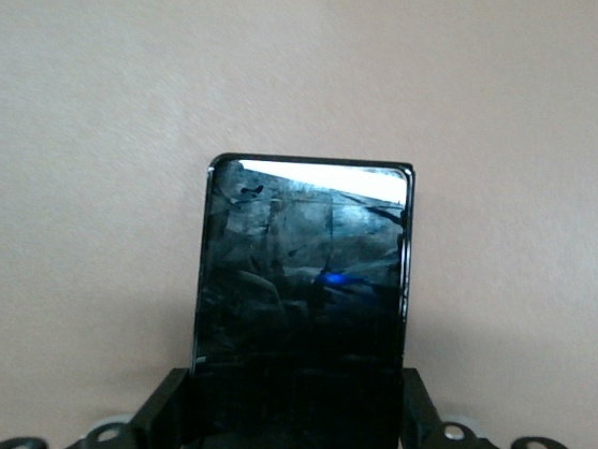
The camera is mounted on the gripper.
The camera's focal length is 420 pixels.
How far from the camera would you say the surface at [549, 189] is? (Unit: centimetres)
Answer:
16.0 centimetres
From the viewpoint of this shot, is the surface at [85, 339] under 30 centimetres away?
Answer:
Yes
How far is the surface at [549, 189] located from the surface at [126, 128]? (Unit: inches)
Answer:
6.4 inches
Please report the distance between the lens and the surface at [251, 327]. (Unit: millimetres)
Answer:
133 millimetres
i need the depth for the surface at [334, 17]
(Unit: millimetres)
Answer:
158 millimetres
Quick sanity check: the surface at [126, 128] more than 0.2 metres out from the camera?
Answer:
No
